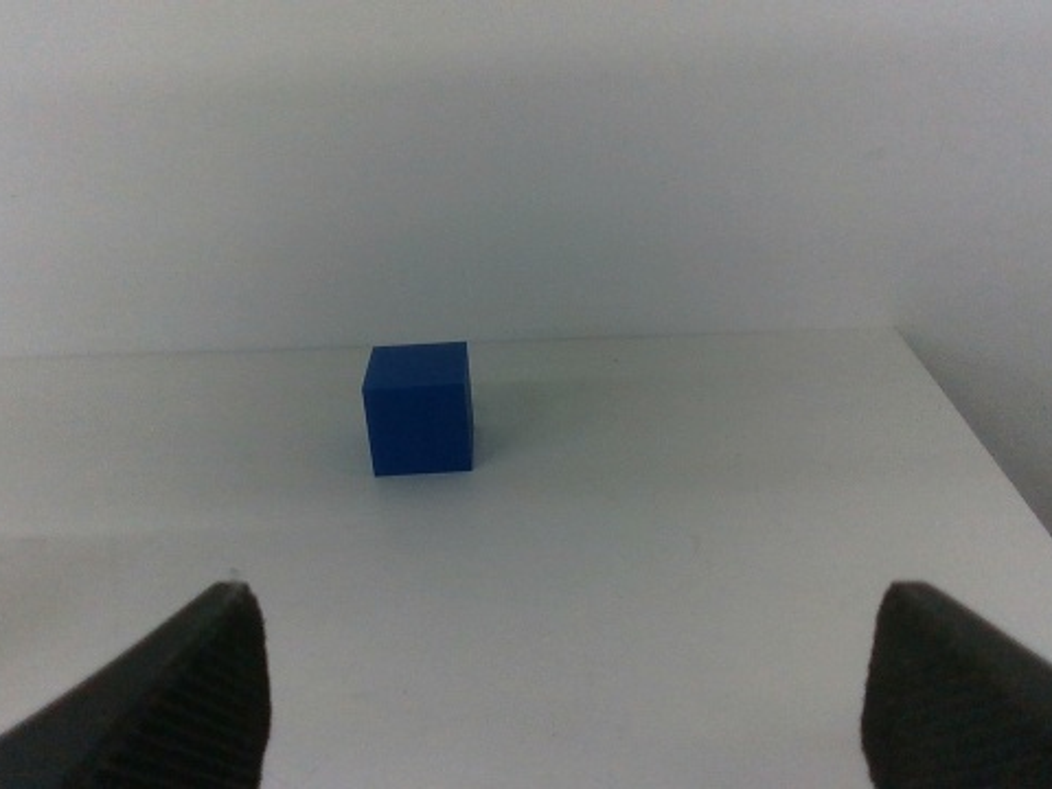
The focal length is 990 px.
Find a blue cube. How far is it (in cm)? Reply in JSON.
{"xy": [419, 373], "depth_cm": 49.6}
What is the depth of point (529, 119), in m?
0.606
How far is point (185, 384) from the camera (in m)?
0.618
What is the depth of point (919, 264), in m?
0.637
